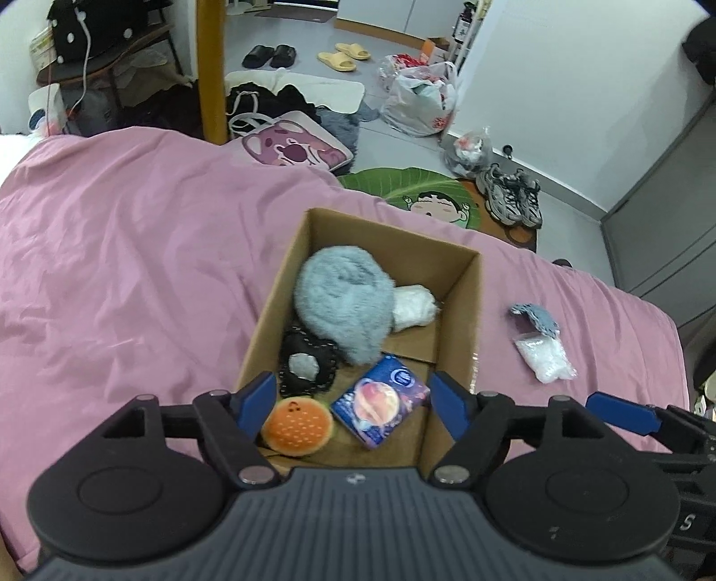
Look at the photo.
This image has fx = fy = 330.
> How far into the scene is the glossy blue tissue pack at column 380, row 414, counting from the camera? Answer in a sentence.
In this image, the depth of the glossy blue tissue pack at column 380, row 414 is roughly 25.5 centimetres.
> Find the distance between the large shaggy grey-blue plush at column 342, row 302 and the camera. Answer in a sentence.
In this image, the depth of the large shaggy grey-blue plush at column 342, row 302 is roughly 25.5 centimetres.
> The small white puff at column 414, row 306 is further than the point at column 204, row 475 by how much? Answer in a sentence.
Measured from the camera, the small white puff at column 414, row 306 sits behind the point at column 204, row 475 by 23.7 centimetres.
